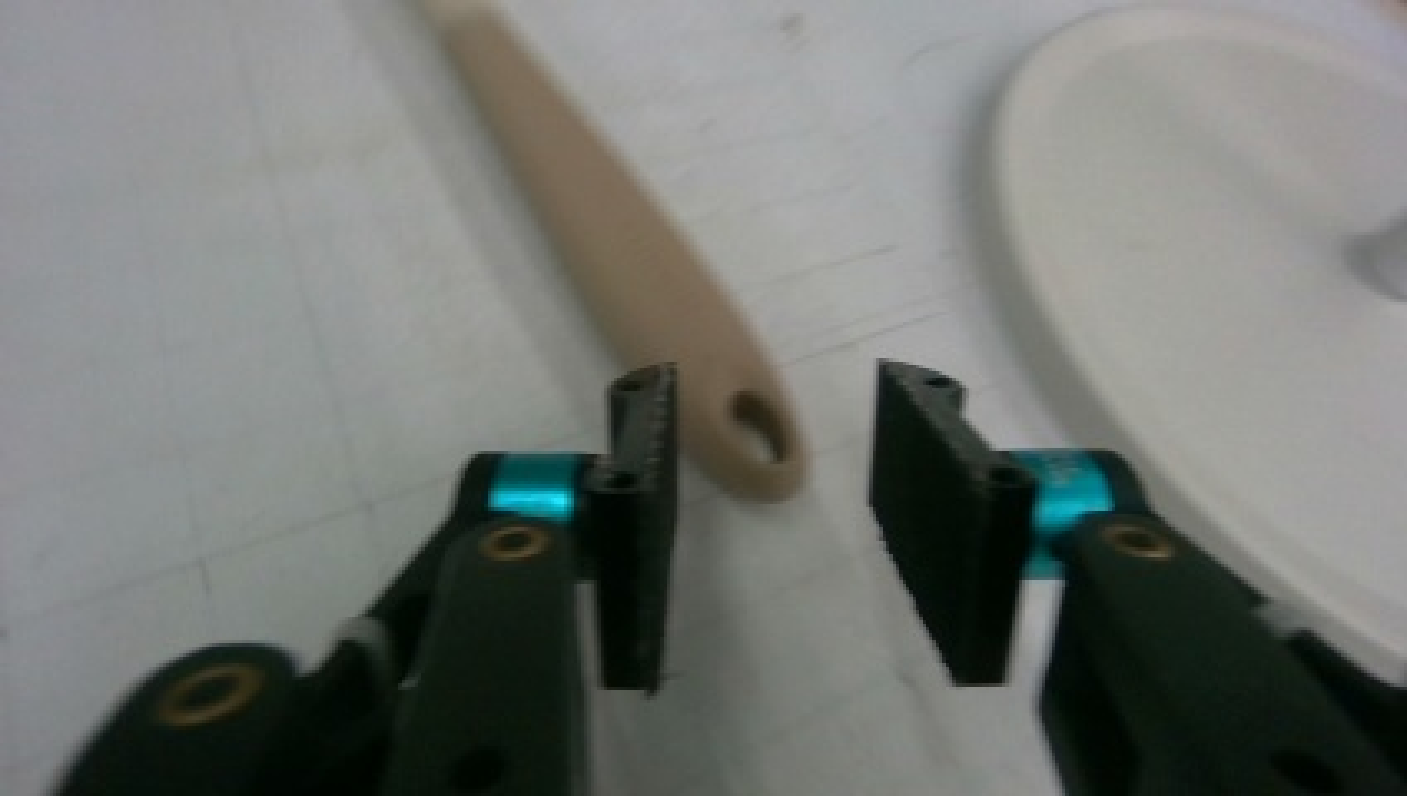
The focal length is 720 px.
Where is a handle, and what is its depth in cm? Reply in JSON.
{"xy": [665, 316], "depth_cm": 12.8}
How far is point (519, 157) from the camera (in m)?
0.145
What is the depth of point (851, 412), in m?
0.140
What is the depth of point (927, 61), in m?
0.202
